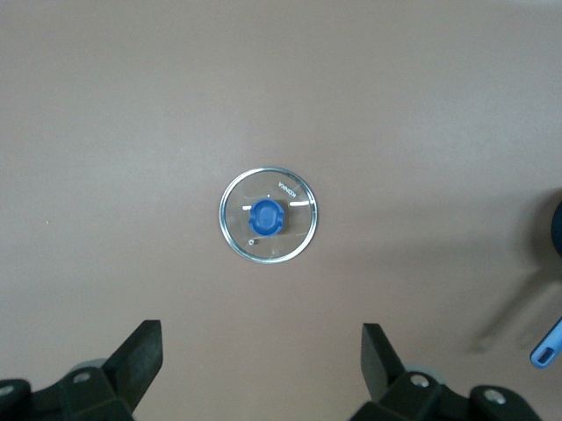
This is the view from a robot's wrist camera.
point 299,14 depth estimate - 0.577 metres
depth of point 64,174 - 0.615 metres
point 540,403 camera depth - 0.621 metres
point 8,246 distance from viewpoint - 0.631 metres
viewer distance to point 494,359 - 0.616 metres
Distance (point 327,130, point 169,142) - 0.279 metres
